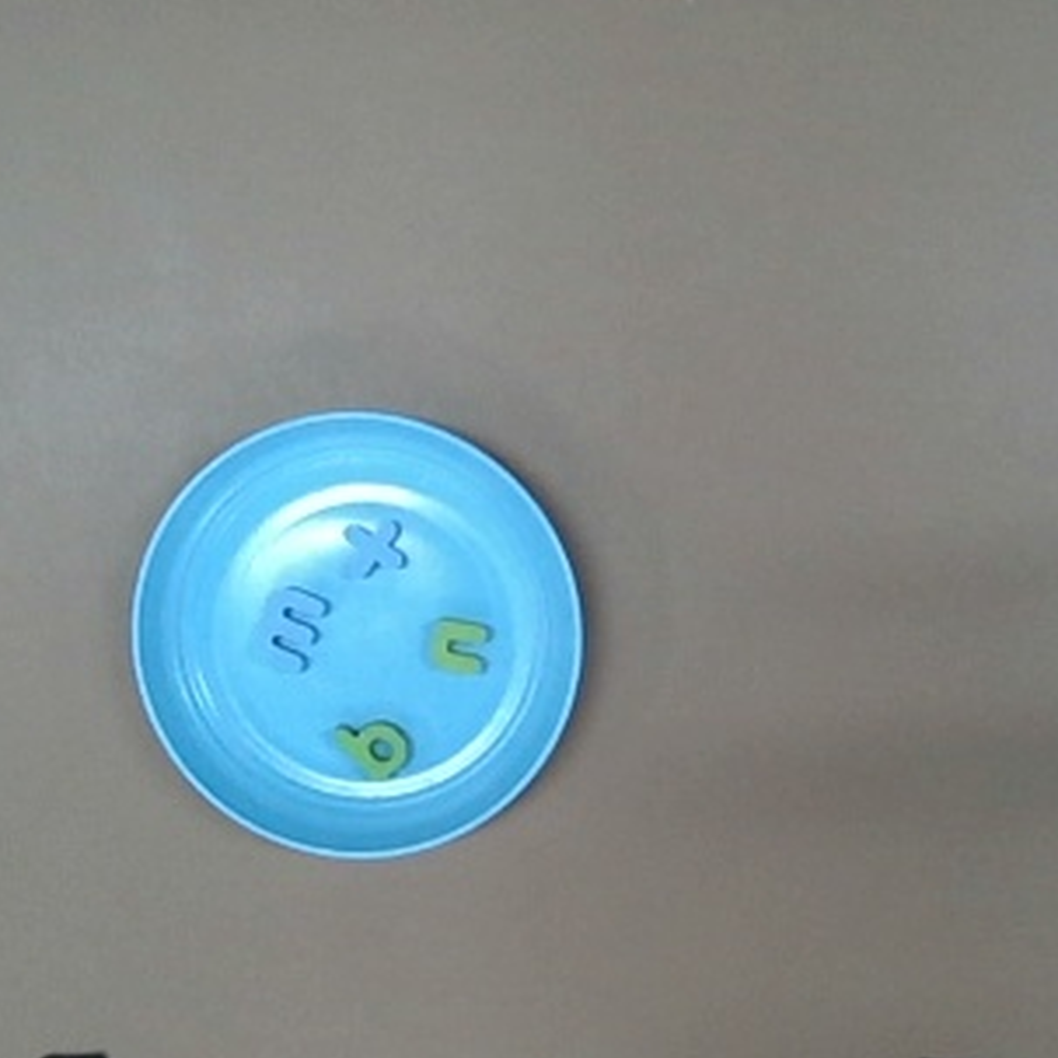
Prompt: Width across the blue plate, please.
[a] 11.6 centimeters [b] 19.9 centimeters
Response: b

